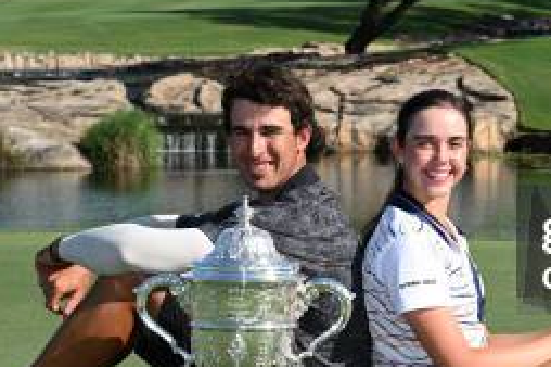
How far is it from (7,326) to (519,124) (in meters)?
34.4

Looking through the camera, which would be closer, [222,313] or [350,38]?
[222,313]

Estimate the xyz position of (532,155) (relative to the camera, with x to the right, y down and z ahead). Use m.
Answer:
(5.10, -0.56, 44.05)

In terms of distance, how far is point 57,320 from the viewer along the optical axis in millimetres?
12338

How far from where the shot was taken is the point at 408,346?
678 centimetres

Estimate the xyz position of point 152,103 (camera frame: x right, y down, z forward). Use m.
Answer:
(-2.63, -1.72, 47.93)

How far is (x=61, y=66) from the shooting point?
2473 inches

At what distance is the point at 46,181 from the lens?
4062 centimetres

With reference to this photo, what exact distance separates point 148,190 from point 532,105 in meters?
11.8

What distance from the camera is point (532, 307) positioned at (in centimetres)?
1286

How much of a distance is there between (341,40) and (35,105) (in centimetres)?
2372

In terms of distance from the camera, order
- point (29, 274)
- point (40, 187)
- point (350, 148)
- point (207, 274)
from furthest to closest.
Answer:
point (350, 148), point (40, 187), point (29, 274), point (207, 274)

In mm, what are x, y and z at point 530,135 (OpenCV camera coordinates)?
(5157, -962, 44874)

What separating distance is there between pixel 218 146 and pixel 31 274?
30.6 meters

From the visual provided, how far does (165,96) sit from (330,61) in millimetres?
7701

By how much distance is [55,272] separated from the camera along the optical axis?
6.98m

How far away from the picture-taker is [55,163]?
43090mm

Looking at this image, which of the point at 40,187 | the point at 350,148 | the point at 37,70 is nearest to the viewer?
the point at 40,187

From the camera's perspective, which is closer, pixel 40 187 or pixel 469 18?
pixel 40 187

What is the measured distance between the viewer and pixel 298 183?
6792 millimetres

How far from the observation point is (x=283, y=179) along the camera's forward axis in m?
6.78

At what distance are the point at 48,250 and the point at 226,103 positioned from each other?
28.6 inches

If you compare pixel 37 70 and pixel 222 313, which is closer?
pixel 222 313
